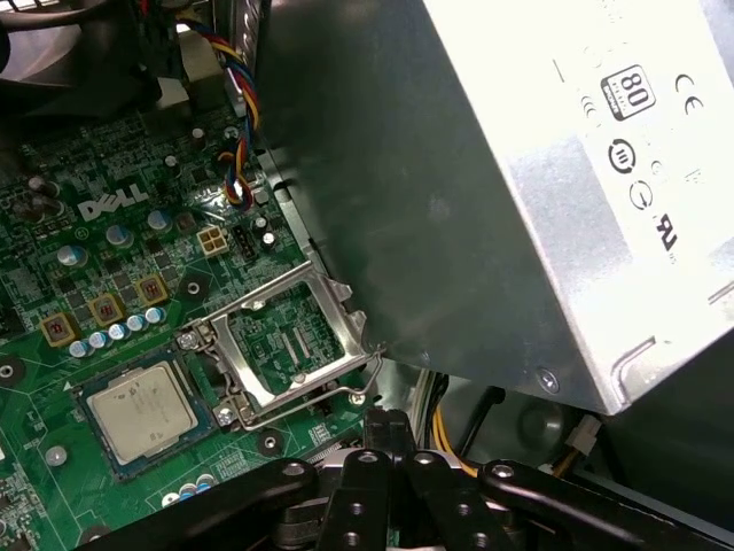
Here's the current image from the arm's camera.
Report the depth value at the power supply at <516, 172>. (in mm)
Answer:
79 mm.
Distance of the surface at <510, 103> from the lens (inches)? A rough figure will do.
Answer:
3 in.
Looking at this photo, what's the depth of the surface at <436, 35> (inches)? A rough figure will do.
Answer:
3 in.
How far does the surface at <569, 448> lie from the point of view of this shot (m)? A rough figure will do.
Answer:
0.25 m.
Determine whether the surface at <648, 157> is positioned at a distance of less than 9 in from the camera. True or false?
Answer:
True.
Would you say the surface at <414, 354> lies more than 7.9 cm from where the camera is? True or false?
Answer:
True.
